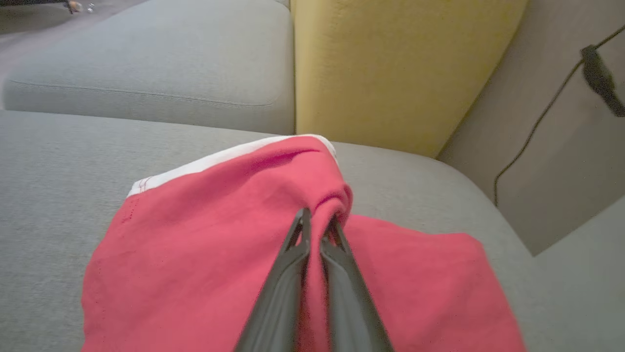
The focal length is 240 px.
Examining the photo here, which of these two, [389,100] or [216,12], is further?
[216,12]

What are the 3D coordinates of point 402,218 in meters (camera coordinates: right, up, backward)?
(0.096, -0.025, -0.258)

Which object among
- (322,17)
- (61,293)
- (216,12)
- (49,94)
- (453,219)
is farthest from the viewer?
(216,12)

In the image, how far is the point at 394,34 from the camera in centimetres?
34.6

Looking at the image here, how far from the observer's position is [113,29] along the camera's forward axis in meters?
0.48

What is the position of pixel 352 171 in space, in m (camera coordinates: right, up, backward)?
(0.049, 0.030, -0.301)

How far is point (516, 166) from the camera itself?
0.37 metres

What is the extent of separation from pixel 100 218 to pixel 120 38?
0.49m

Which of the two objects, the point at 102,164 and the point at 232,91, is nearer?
the point at 102,164

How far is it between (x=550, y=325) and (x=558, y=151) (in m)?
0.26

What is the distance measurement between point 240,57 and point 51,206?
1.593 feet

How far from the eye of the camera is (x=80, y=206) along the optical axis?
0.19 m

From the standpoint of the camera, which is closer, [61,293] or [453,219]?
[61,293]

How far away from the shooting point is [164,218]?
0.16 m

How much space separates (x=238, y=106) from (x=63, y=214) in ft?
1.15

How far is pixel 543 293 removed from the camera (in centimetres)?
23.2

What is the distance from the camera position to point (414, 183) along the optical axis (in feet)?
1.05

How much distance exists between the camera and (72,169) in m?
0.21

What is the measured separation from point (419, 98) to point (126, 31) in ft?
2.02

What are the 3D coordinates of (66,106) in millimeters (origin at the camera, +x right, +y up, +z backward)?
(-434, 156, -402)

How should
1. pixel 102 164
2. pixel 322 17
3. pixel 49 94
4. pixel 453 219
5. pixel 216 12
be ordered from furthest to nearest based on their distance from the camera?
pixel 216 12 > pixel 49 94 > pixel 322 17 > pixel 453 219 > pixel 102 164

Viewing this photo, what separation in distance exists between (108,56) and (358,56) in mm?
455

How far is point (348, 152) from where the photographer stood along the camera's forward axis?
337 millimetres
